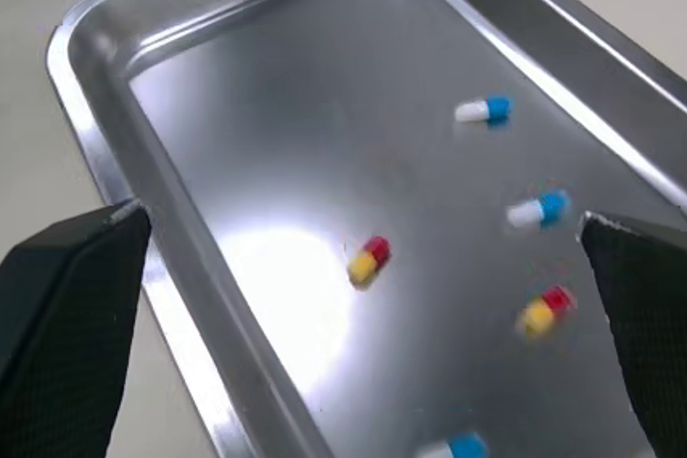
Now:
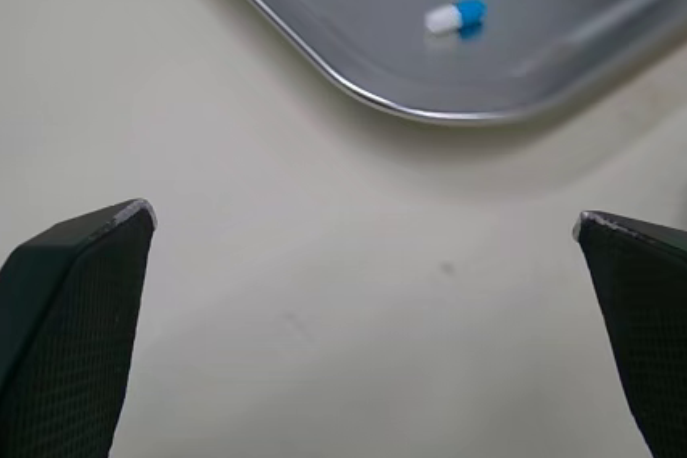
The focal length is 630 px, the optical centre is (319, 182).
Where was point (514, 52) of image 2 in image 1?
out of view
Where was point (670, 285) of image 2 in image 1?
on the gripper
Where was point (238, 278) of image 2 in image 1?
out of view
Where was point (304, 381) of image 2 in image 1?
out of view
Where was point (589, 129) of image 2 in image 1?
out of view
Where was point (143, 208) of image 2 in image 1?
on the gripper
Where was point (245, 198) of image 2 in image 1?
out of view
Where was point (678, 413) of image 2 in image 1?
on the gripper
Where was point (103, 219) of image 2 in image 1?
on the gripper
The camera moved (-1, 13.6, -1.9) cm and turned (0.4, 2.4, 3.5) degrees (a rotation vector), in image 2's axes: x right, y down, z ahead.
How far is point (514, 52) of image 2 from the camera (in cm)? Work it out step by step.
Same point in image 1: out of view, so can't triangulate
Depth ≈ 20.0 cm
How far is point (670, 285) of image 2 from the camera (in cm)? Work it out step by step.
Same point in image 1: it moves with the camera, so can't triangulate
Depth ≈ 7.7 cm
